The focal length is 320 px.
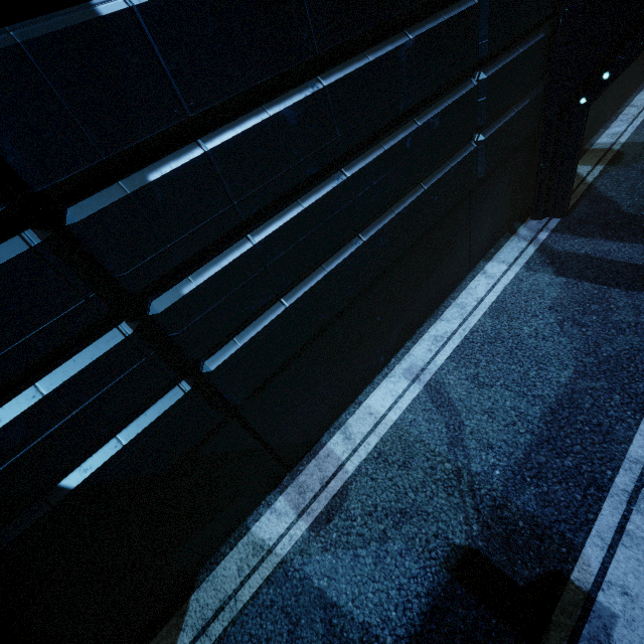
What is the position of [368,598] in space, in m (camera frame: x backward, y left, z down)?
(-4.18, -0.61, 3.59)

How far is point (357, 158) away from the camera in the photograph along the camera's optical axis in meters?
4.05

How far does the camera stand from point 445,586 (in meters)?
4.04

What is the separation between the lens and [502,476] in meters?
4.67

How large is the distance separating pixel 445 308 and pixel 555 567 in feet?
15.5

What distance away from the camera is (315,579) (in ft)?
14.8

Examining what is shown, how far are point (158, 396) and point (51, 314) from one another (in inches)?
52.7

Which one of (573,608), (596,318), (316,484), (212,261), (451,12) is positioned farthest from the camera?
(596,318)

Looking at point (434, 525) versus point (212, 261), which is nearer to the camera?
point (212, 261)

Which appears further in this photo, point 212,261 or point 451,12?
point 451,12

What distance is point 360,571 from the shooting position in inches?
173

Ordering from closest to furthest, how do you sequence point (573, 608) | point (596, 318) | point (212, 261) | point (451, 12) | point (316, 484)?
point (212, 261), point (573, 608), point (451, 12), point (316, 484), point (596, 318)

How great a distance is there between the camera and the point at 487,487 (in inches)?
182

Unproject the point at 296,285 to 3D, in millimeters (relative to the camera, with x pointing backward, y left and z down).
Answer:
(-4137, 330, -472)

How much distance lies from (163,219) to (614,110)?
50.0 ft

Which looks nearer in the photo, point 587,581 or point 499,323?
point 587,581

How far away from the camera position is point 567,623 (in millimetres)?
3523

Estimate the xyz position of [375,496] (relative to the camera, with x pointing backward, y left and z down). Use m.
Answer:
(-5.00, -0.84, 2.71)

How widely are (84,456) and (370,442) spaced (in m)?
4.11

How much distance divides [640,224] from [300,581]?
9.85 meters

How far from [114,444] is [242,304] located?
1.88 meters

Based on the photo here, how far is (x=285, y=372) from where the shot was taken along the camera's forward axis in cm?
472

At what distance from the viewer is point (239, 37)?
8.76 ft
